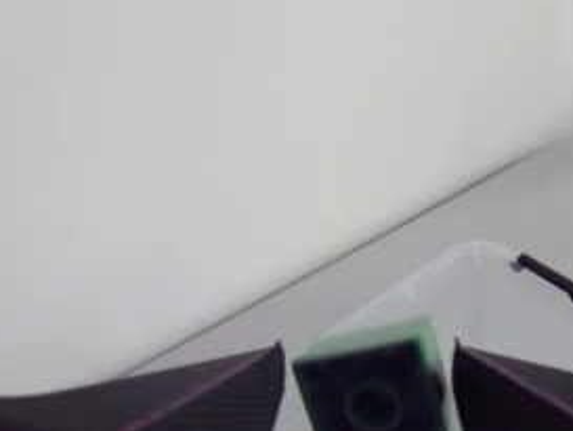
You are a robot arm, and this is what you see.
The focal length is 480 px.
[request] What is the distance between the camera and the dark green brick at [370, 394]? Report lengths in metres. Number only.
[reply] 0.094
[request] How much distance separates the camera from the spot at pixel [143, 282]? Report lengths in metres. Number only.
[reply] 0.505
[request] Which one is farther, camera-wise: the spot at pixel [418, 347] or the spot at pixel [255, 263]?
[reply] spot at pixel [255, 263]
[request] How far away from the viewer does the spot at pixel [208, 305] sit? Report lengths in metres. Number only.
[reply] 0.557
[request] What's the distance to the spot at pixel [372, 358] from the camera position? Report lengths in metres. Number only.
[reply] 0.093
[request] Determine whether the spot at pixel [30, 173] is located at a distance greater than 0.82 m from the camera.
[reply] No.
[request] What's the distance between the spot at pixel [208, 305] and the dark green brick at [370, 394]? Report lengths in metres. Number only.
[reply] 0.481
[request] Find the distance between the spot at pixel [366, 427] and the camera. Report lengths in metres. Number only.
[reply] 0.095
